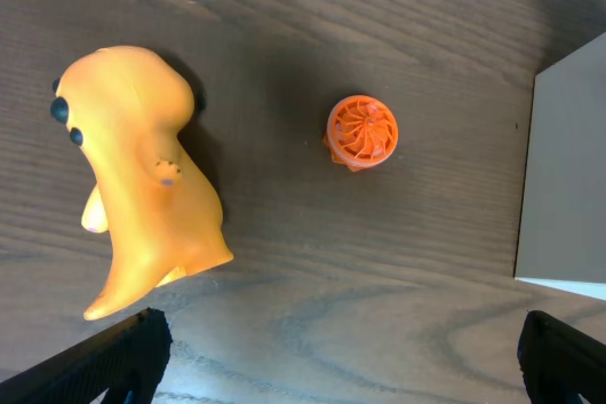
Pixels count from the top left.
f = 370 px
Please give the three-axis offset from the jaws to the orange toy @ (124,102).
Left 11.2 cm; up 3.2 cm; forward 12.5 cm
